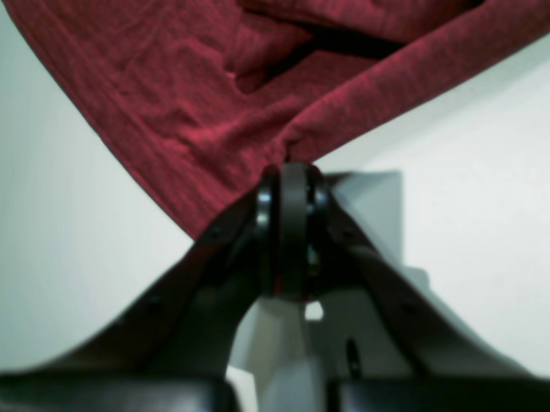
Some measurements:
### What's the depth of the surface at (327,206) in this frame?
0.10 meters

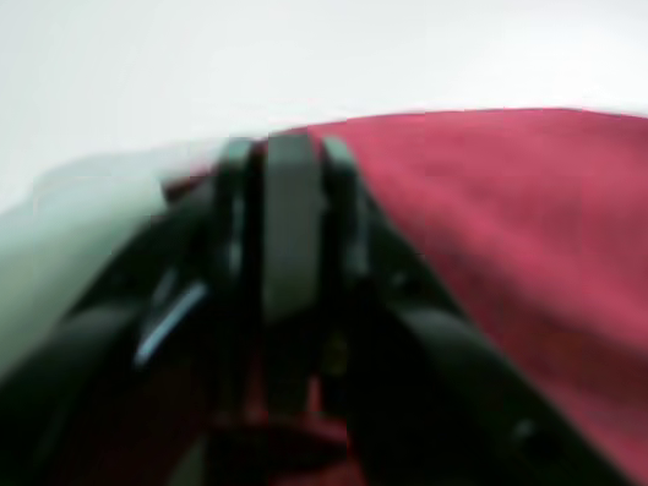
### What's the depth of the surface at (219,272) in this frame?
0.09 meters

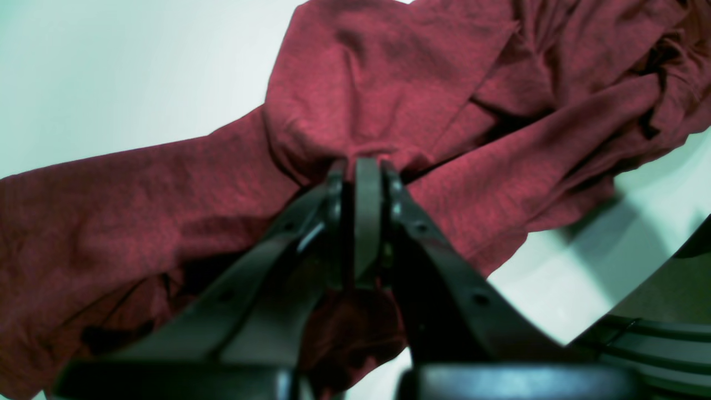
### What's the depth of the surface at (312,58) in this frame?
0.18 meters

